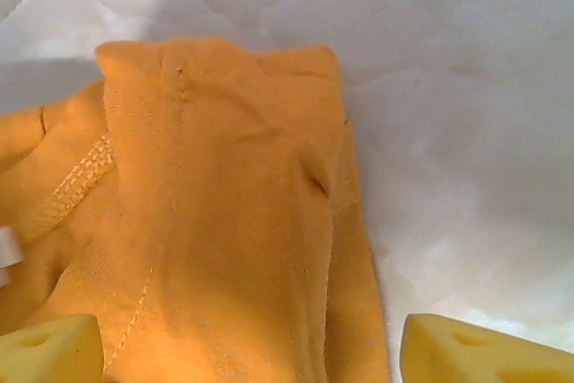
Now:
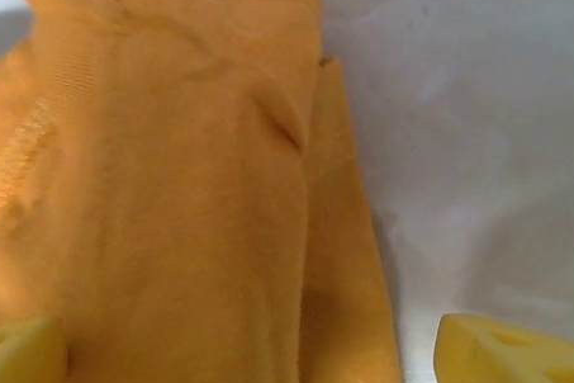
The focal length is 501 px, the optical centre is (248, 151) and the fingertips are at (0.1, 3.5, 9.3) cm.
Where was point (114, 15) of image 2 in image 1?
[178, 84]
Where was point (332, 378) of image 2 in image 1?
out of view
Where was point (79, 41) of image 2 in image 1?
[146, 102]
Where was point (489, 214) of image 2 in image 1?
[462, 251]
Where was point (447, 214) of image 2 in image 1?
[429, 250]
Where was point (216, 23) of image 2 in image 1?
[267, 98]
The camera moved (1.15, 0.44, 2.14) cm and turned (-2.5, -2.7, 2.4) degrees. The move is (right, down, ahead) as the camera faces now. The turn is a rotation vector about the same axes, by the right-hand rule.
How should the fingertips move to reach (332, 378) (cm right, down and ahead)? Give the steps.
Same point in image 1: out of view, so can't triangulate
Depth: about 10.4 cm
Right of the camera = (x - centre x) * depth / focal length = (332 - 248) * 10.4 / 501 = 1.7 cm
Down from the camera = (y - centre y) * depth / focal length = (378 - 151) * 10.4 / 501 = 4.7 cm
Offset = (right, down, depth) - fingertips = (1.7, 4.7, 10.4) - (0.1, 3.5, 9.3) = (1.6, 1.2, 1.1) cm
Is that point where the fingertips would close? maybe
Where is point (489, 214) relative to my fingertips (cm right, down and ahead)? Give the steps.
Same point in image 1: (462, 251)
Lens distortion: small
With the camera's turn undone = (462, 251) rotated by (2.5, 2.7, -2.4) degrees = (492, 221)
Parallax in y = 221 - 214 = 7 px, too small to triangulate
Depth: about 9.9 cm
Right of the camera = (x - centre x) * depth / focal length = (489 - 248) * 9.9 / 501 = 4.8 cm
Down from the camera = (y - centre y) * depth / focal length = (214 - 151) * 9.9 / 501 = 1.2 cm
Offset = (right, down, depth) - fingertips = (4.8, 1.2, 9.9) - (0.1, 3.5, 9.3) = (4.7, -2.3, 0.6) cm
Is that point where the fingertips would close? maybe
